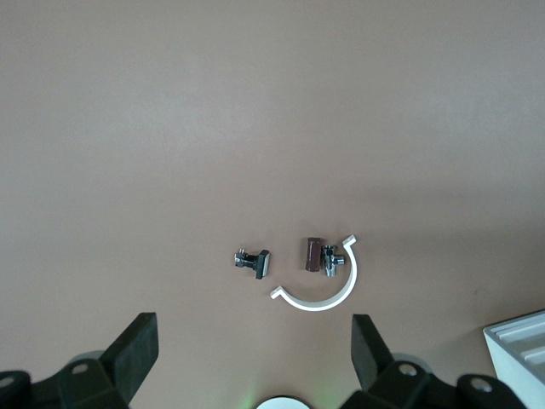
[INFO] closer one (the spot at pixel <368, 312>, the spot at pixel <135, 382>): the spot at pixel <135, 382>
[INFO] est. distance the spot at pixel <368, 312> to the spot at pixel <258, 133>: 41 centimeters
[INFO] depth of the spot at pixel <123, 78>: 60 centimeters
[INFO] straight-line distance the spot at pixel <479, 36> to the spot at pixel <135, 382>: 69 centimeters
